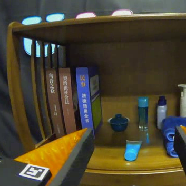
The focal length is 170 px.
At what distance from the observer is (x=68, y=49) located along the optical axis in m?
0.701

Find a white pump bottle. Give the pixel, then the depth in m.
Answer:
(185, 100), 0.544 m

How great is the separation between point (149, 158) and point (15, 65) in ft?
1.397

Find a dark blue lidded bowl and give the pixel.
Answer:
(118, 122)

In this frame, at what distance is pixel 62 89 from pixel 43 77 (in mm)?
76

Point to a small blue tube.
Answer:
(132,150)

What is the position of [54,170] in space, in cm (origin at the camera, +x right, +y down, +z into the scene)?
(-2.5, 5.2, 9.0)

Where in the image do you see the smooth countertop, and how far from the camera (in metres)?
(108, 157), 0.452 metres

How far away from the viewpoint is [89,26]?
14.94 inches

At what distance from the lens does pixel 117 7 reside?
805 mm

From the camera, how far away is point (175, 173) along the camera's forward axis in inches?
13.10

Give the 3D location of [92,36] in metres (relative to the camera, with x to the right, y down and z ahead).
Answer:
(-0.008, -0.197, 0.503)

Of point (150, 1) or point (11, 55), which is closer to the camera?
point (11, 55)

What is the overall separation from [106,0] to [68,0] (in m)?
0.223

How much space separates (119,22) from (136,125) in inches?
18.12

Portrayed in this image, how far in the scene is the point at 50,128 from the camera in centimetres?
56.9

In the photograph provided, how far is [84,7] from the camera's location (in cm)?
84.5

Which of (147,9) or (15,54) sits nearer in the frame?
(15,54)

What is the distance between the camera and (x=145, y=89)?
0.670m

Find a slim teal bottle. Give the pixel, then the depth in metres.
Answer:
(142, 113), 0.589 metres

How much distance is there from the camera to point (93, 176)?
382 millimetres

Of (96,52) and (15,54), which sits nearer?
(15,54)
